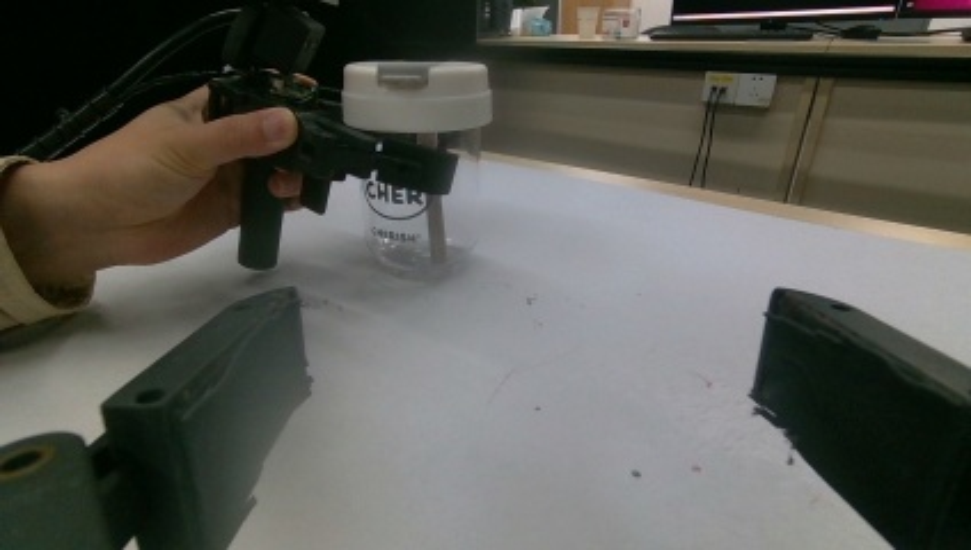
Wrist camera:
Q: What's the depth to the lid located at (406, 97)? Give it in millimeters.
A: 244mm
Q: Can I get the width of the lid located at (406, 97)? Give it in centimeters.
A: 3.2cm
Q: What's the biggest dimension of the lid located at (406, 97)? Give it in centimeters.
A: 7.8cm
